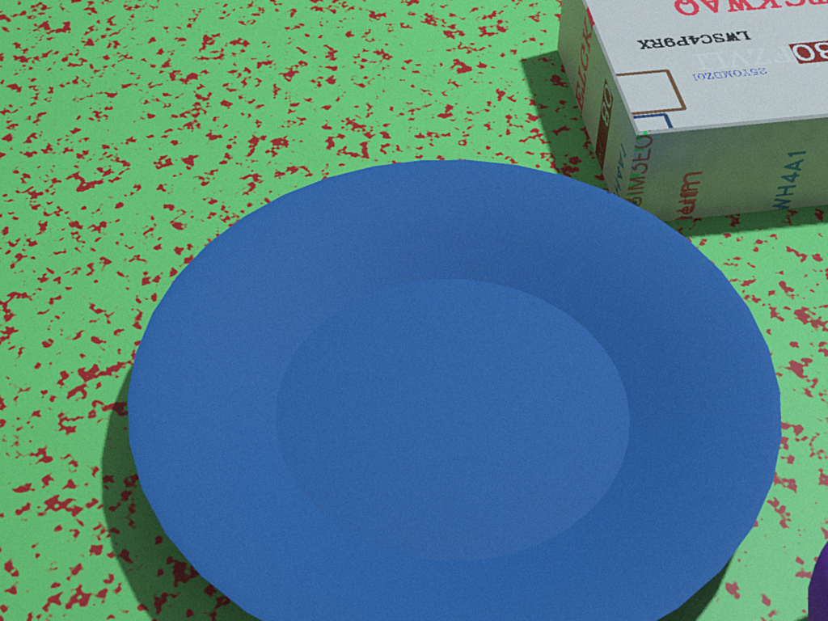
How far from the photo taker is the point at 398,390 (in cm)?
35.4

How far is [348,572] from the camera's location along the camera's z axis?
0.308 meters

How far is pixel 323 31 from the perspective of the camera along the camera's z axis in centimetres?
47.7

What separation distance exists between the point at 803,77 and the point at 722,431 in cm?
12.9

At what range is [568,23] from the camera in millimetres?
446

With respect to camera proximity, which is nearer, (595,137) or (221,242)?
(221,242)

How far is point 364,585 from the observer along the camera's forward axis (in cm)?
30.5

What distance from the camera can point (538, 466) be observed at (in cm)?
33.7

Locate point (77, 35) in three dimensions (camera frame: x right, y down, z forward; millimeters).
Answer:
(-128, -104, 476)

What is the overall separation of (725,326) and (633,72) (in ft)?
0.303

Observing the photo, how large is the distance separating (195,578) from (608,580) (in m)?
0.104

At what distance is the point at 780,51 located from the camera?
1.320 feet

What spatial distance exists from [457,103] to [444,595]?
20.3 centimetres

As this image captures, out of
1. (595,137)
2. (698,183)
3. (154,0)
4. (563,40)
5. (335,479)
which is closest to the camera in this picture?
(335,479)

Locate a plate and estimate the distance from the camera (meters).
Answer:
(454, 403), 0.351 meters

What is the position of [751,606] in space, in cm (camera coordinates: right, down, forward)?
(8.4, 7.4, 31.3)

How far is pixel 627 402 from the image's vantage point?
0.351 meters

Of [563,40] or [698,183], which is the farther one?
[563,40]
